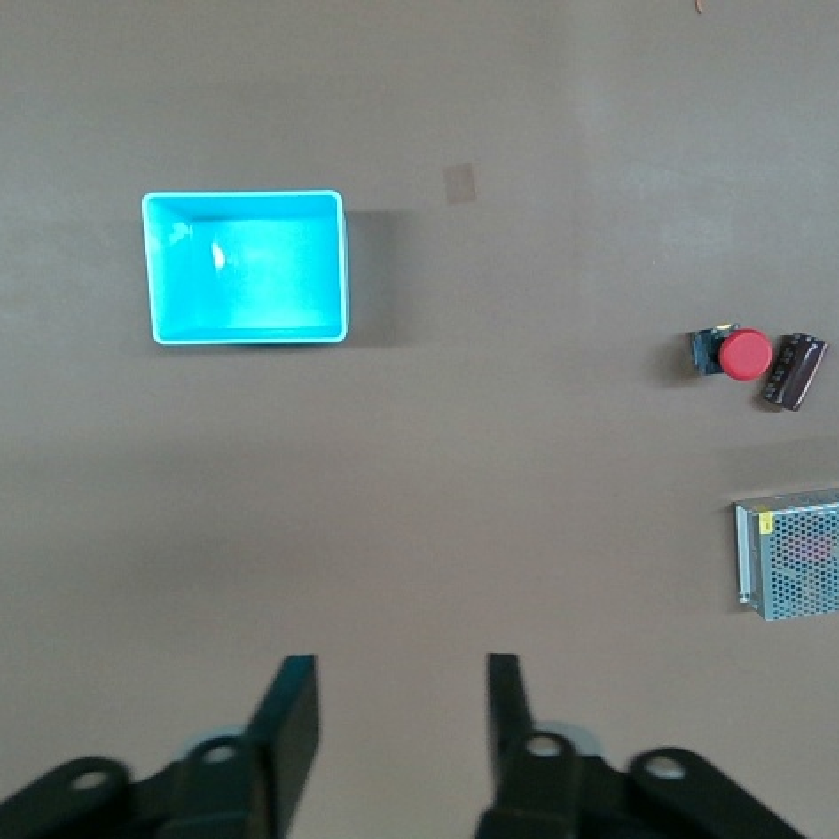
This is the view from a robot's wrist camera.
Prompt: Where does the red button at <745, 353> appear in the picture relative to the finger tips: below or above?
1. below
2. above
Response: 2

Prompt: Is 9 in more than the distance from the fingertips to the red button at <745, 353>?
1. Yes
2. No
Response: 2

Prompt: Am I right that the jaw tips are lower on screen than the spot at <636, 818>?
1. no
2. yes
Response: 1

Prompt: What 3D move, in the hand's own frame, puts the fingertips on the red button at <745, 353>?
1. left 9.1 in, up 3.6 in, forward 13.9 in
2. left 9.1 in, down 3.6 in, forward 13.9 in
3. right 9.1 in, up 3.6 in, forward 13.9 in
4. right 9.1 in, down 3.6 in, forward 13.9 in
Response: 3

